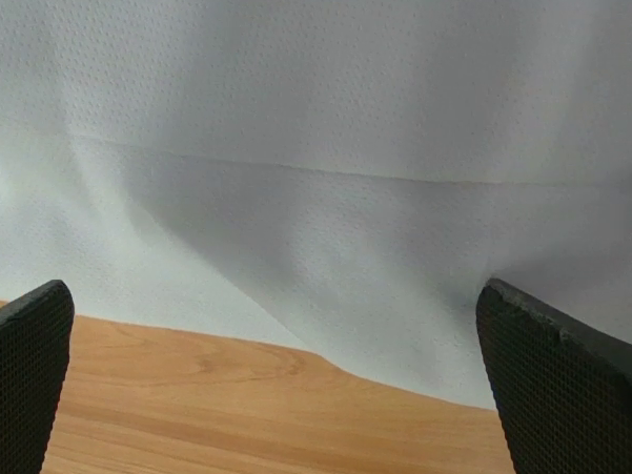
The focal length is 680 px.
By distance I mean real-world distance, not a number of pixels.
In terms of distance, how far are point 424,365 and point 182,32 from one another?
4.00 inches

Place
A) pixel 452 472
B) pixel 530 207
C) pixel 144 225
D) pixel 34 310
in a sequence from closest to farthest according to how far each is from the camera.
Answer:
pixel 34 310 < pixel 530 207 < pixel 144 225 < pixel 452 472

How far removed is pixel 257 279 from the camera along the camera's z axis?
175 millimetres

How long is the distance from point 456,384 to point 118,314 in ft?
0.32

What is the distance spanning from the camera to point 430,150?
0.15m

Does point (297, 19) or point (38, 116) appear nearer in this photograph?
point (297, 19)

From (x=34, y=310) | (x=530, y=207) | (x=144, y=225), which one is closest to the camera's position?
(x=34, y=310)

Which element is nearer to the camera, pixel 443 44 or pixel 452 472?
pixel 443 44

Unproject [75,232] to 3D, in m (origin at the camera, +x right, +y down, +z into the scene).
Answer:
(-0.067, -0.001, 0.186)

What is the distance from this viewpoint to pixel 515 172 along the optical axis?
0.15m

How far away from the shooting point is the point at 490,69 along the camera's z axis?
0.14 m

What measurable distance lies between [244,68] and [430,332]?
78 millimetres

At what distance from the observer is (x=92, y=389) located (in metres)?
0.23

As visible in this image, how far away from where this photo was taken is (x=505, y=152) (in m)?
0.14

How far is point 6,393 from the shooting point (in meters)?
0.11

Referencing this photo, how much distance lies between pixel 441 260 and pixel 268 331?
0.06m

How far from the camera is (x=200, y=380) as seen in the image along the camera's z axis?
21.5 centimetres

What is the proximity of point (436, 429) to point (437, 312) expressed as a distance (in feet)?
0.18

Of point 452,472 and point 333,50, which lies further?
point 452,472

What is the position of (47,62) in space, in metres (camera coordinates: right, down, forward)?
(-0.064, -0.042, 0.158)

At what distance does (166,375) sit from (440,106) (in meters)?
0.13

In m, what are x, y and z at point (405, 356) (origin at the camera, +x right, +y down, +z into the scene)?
(0.023, 0.031, 0.177)

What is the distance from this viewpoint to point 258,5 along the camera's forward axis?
0.467 feet
